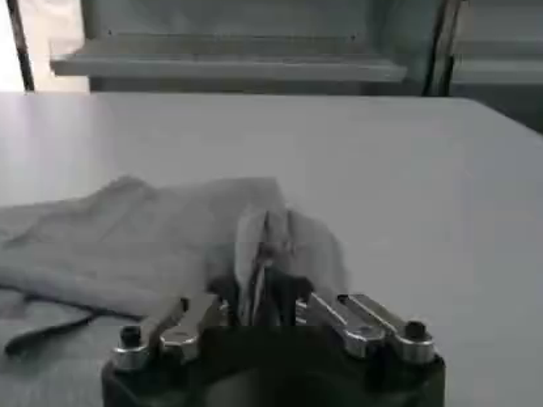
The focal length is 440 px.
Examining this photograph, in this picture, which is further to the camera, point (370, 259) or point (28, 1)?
point (28, 1)

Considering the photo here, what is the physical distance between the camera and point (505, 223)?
0.321 metres

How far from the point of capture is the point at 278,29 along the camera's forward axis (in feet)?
4.603

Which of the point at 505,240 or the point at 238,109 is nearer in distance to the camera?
the point at 505,240

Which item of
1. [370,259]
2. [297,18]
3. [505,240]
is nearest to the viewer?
[370,259]

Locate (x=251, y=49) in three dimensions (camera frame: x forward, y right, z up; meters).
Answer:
(1.229, -0.058, 0.440)

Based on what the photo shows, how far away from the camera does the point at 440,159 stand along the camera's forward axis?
1.386 ft

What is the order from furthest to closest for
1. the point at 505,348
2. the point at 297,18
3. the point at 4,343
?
1. the point at 297,18
2. the point at 505,348
3. the point at 4,343

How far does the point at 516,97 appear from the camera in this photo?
4.920 ft

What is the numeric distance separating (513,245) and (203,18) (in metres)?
1.301

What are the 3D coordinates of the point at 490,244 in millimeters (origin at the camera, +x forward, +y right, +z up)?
(295, 145, -27)

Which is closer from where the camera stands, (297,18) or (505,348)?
(505,348)

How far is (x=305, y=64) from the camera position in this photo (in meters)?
1.101

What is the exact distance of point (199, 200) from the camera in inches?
11.89

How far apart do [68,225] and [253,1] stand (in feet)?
4.127

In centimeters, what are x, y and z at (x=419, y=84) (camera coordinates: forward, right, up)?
(106.9, 35.8, 29.0)

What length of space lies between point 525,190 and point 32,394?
0.379 m

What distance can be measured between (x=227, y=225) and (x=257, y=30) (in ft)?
4.129

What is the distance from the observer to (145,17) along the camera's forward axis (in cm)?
136.2

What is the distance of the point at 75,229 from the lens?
11.05 inches

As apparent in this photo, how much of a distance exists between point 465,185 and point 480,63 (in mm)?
972

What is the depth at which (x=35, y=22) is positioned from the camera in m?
1.540

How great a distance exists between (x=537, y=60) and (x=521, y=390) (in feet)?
4.213
